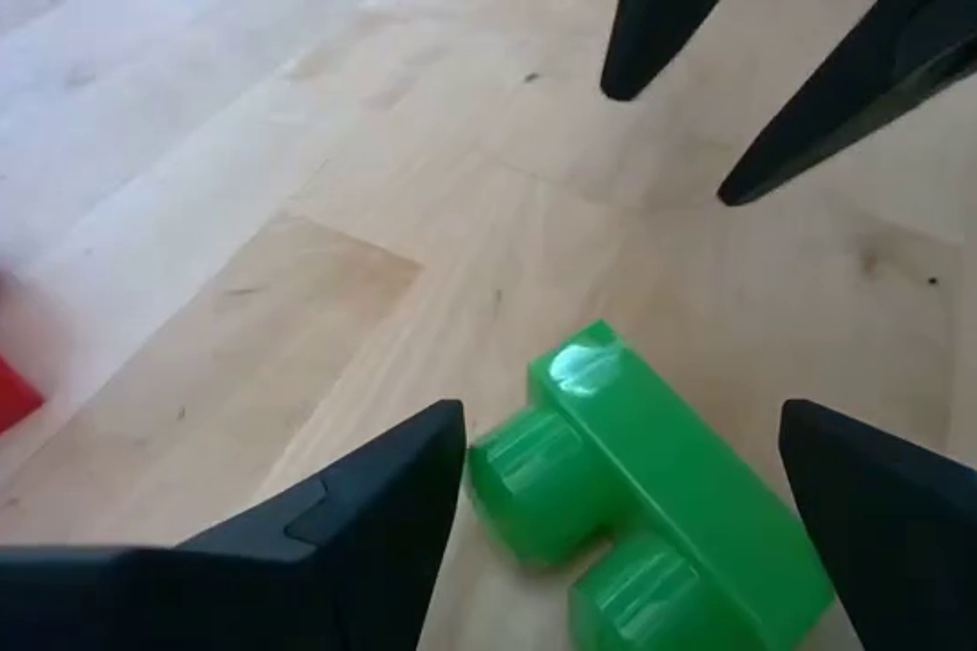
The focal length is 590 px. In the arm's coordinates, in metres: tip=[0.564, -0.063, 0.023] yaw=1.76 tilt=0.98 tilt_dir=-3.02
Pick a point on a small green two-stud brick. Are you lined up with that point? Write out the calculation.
Small green two-stud brick: at (654, 510)
Going straight down, the gripper lands at: (618, 434)
Error right in the picture ≈ 0.004 m
Error up in the picture ≈ -0.018 m
Picture right, in the arm's axes = (cos(yaw), sin(yaw)) = (cos(1.76), sin(1.76)) = (-0.188, 0.982)
Picture up, in the arm's axes = (-sin(yaw), cos(yaw)) = (-0.982, -0.188)
Move = error right * picture right + error up * picture up = 0.004 * (-0.188, 0.982) + (-0.018) * (-0.982, -0.188) = (0.017, 0.007) m
New position = tip + move = (0.564, -0.063) + (0.017, 0.007) = (0.581, -0.056) m
Length of the move = sqrt(0.017^2 + 0.007^2) = 0.018 m
Lined up (within 0.02 m)? 0.018 < 0.02, so yes
